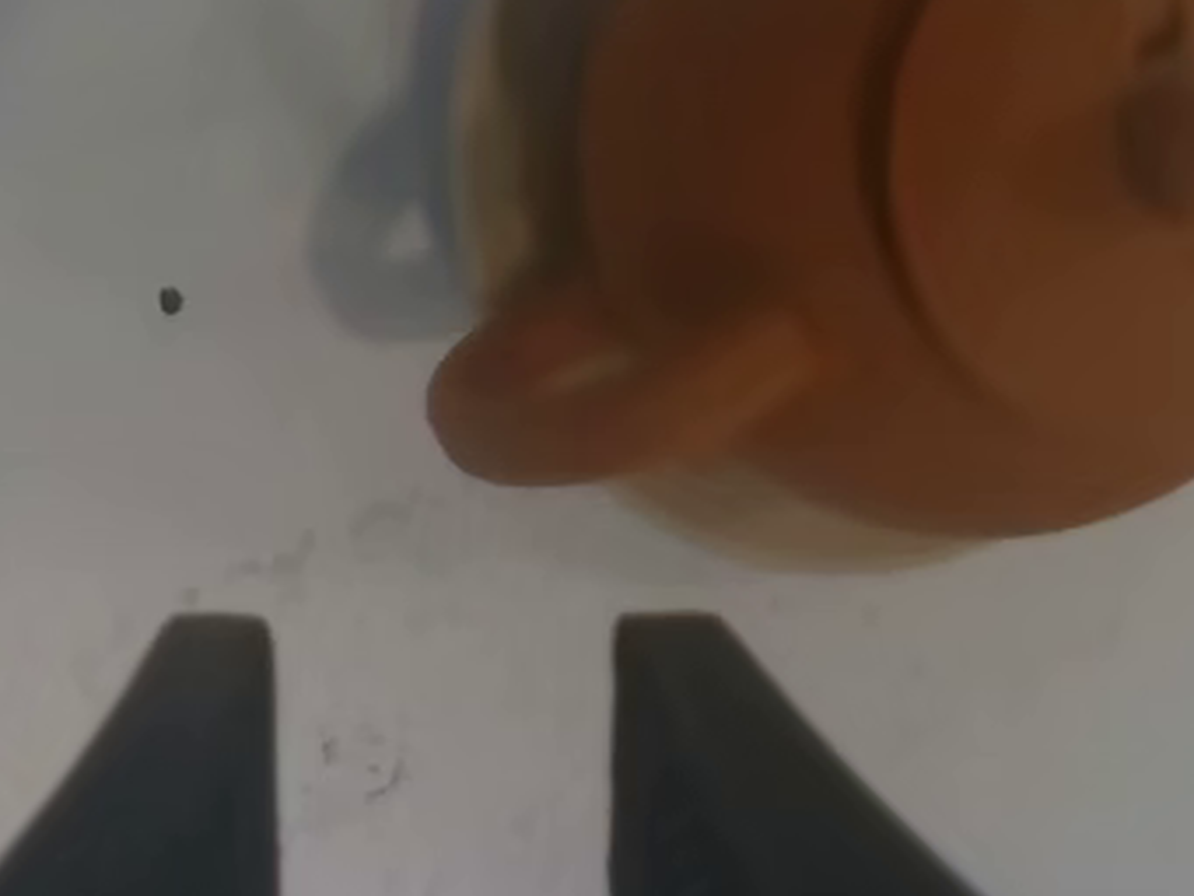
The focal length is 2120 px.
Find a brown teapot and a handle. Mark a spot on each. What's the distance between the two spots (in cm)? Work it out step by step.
Brown teapot: pixel (989, 75), depth ≈ 21.2 cm
Handle: pixel (544, 400), depth ≈ 22.5 cm
Difference in the image plane ≈ 5.5 cm
Depth difference = 22.5 - 21.2 = 1.3 cm
Straight-line distance = √(difference in the image plane² + depth difference²) = √(5.5² + 1.3²) = 5.7 cm
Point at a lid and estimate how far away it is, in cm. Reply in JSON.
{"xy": [1129, 134], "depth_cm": 21.2}
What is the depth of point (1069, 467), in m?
0.23
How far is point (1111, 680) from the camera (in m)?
0.30
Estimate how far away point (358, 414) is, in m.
0.27
